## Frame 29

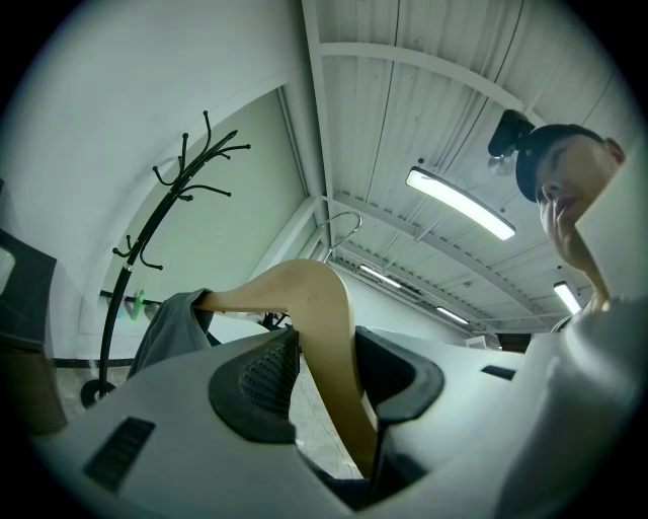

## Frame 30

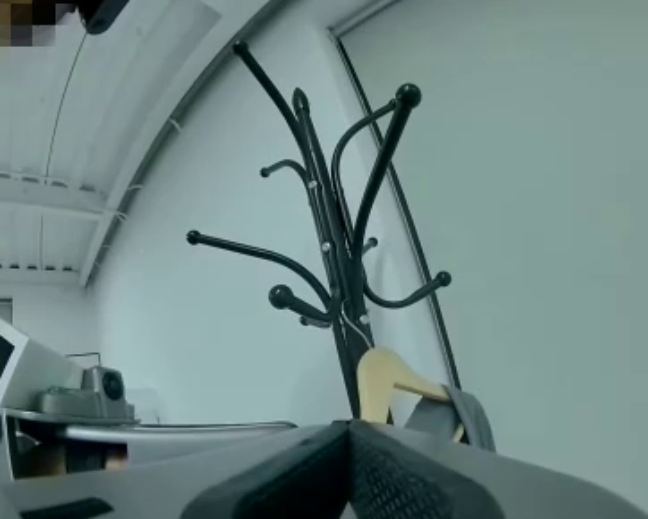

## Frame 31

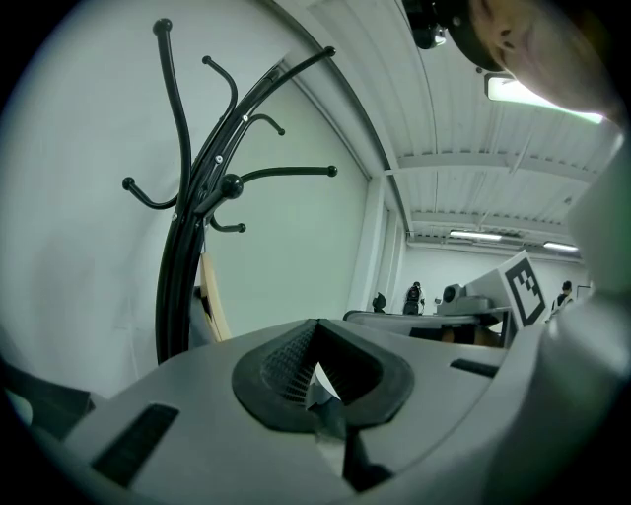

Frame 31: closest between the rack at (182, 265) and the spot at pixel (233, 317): rack at (182, 265)
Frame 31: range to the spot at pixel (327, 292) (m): 1.30
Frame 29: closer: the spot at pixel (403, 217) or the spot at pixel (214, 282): spot at pixel (214, 282)
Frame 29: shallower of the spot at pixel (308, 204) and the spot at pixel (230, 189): spot at pixel (230, 189)
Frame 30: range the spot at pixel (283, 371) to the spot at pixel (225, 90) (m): 1.27
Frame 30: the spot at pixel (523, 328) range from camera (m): 0.53
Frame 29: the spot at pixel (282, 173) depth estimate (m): 1.61
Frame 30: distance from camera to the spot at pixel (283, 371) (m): 0.77
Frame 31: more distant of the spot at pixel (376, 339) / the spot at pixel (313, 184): spot at pixel (313, 184)
